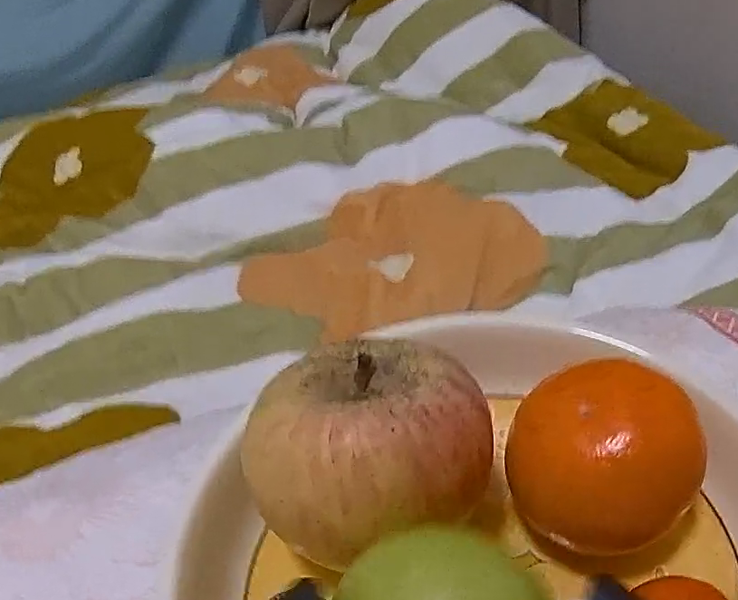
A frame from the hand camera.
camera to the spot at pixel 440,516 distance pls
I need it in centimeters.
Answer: 17.3 cm
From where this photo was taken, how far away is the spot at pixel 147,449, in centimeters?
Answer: 27.3 cm
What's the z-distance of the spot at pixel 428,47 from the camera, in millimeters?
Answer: 952 mm
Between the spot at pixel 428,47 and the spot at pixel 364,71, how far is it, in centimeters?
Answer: 10.8 cm
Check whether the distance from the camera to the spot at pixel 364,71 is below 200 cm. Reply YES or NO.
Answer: YES
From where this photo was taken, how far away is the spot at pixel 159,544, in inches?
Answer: 8.9 in
